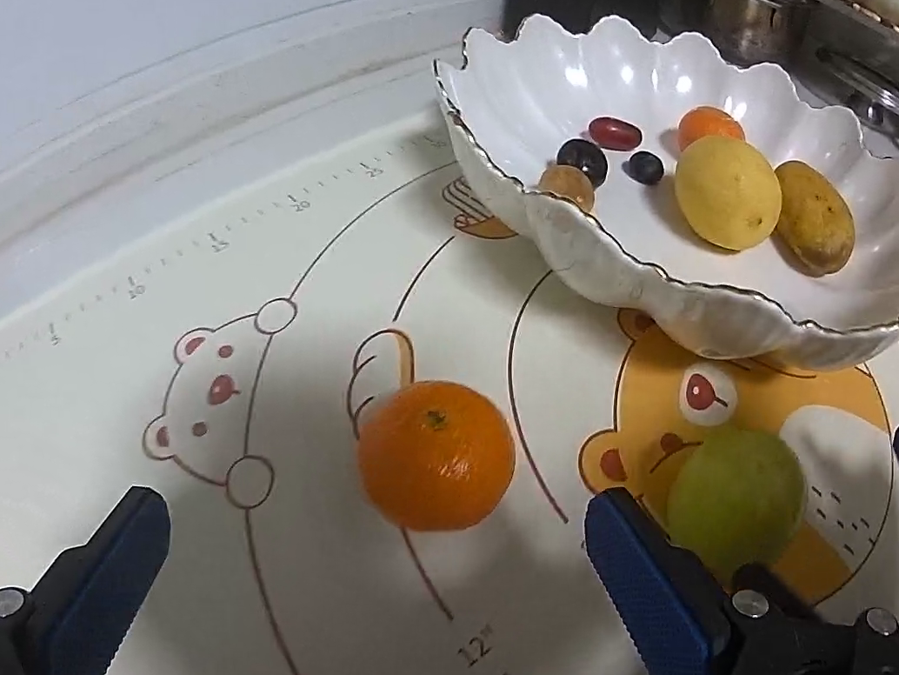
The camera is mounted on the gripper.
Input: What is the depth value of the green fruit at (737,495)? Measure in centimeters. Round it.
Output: Measured from the camera, the green fruit at (737,495) is 12cm away.
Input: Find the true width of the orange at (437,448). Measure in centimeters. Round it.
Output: A grasp on the orange at (437,448) requires a jaw opening of about 5cm.
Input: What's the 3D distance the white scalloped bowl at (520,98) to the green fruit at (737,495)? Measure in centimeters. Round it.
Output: The direct distance between the white scalloped bowl at (520,98) and the green fruit at (737,495) works out to 25cm.
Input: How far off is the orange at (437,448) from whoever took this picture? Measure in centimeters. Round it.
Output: In camera coordinates, the orange at (437,448) has a depth of 14cm.
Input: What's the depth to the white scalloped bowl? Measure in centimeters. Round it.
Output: Measured from the camera, the white scalloped bowl is 28cm away.
